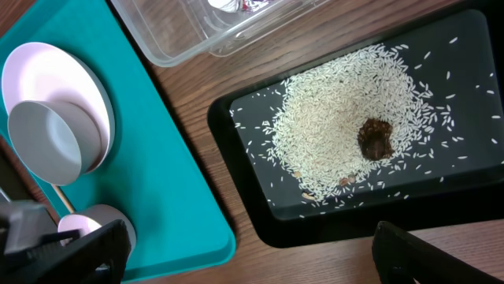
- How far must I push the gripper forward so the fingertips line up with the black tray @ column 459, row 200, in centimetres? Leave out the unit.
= 13.8
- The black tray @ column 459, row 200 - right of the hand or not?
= Yes
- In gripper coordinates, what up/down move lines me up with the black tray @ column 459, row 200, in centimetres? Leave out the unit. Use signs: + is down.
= 9.0
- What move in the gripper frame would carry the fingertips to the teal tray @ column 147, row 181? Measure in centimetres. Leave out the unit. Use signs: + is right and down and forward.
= [-15.1, 13.7, 24.3]
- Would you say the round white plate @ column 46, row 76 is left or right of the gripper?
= left
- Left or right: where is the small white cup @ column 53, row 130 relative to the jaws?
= left
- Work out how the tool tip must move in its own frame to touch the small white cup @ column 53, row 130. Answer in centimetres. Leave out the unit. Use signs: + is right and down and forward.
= [-29.9, 7.3, 28.0]
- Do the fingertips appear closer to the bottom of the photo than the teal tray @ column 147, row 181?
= Yes
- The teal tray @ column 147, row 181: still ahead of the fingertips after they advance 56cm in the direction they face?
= No
